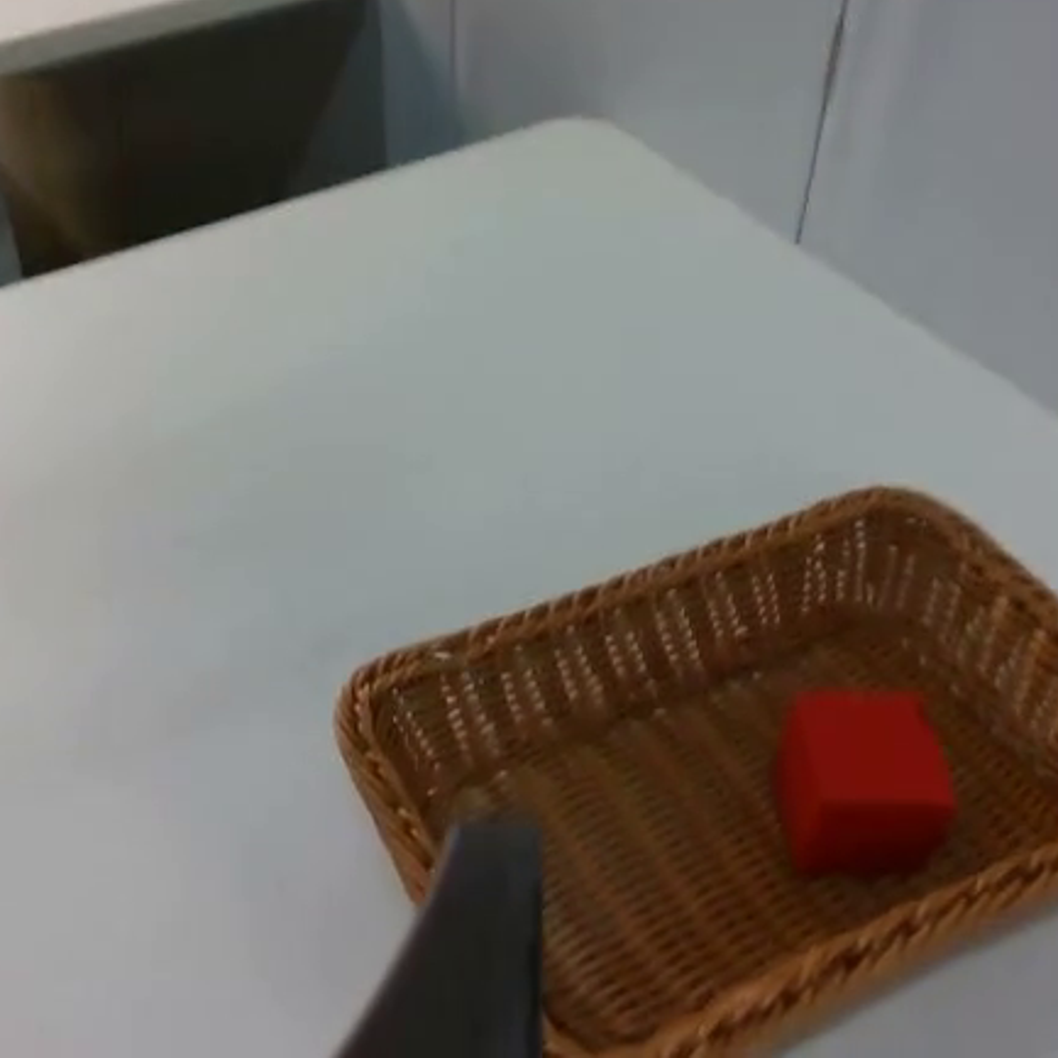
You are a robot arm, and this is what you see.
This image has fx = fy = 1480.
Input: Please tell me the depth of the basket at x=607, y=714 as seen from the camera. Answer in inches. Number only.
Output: 24.6
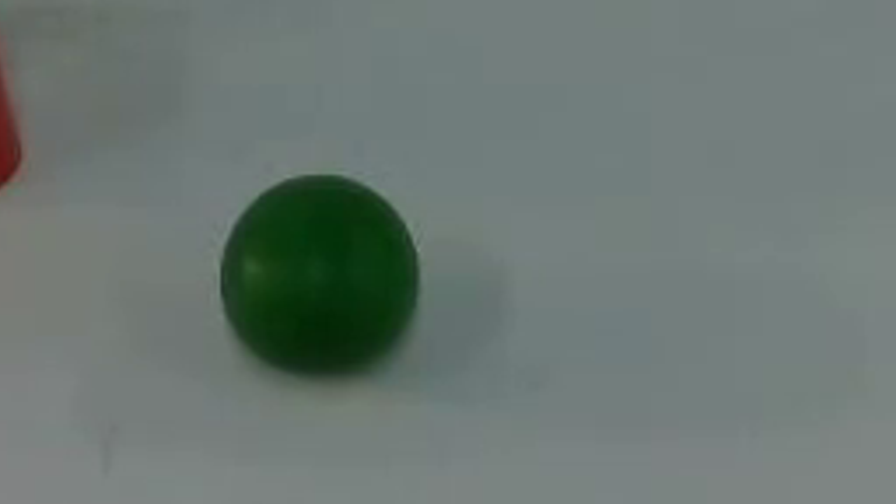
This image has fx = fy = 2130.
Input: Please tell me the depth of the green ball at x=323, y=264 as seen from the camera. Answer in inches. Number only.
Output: 17.7
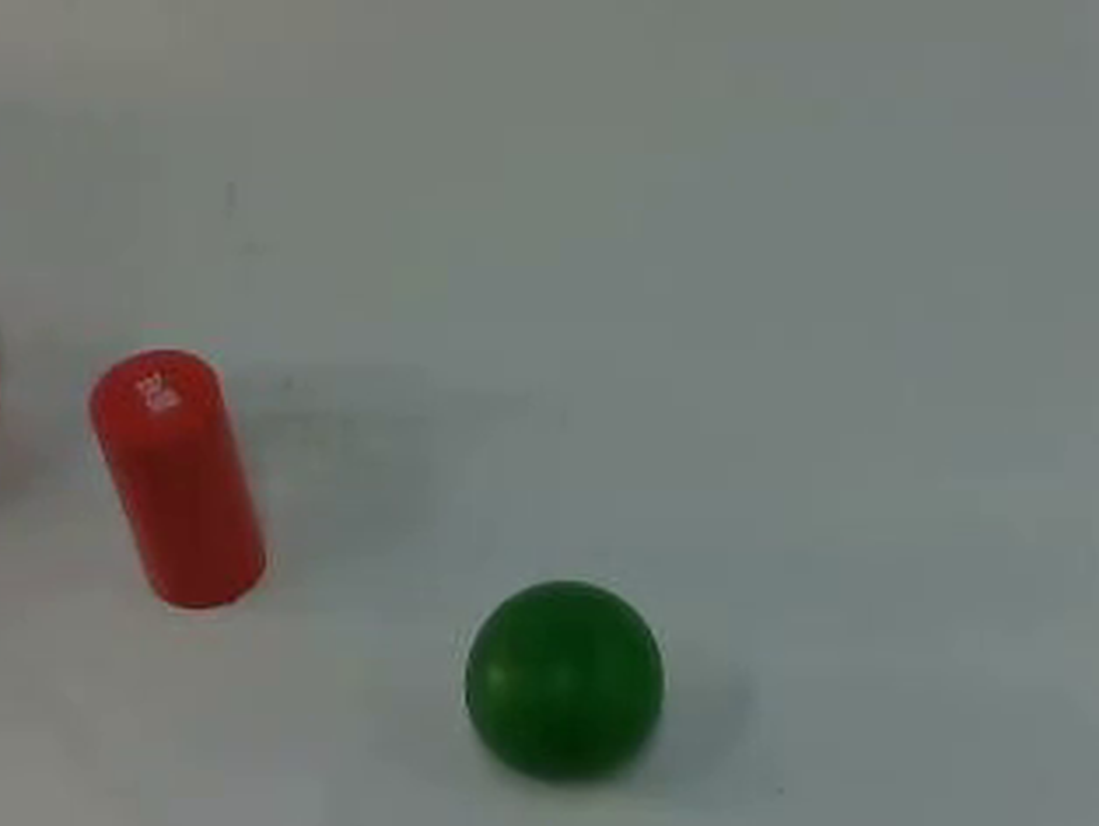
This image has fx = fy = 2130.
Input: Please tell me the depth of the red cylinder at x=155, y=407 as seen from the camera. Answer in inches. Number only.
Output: 18.4
